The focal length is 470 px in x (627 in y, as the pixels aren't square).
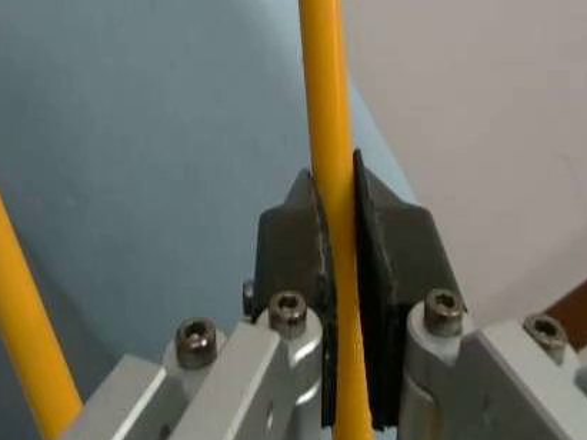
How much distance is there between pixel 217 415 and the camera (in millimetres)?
67

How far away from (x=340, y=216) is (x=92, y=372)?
0.565 m

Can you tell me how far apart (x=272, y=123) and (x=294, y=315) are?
0.436 metres

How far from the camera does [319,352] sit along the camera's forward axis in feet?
0.293

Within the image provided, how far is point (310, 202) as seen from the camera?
0.119 meters

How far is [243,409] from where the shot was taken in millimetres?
68

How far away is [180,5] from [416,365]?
0.474 metres

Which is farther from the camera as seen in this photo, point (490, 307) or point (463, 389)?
point (490, 307)

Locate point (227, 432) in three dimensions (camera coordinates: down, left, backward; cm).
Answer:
(2.2, 0.9, -6.4)

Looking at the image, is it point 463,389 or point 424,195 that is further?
point 424,195

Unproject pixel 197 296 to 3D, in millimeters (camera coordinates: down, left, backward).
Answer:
(69, 116, -565)

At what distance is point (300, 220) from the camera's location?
11.4cm

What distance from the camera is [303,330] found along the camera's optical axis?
0.089m

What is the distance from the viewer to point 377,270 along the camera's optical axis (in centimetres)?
10.2

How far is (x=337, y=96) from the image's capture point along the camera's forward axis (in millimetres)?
124

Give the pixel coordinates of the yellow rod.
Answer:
(333,217)

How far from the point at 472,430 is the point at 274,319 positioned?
1.47 inches
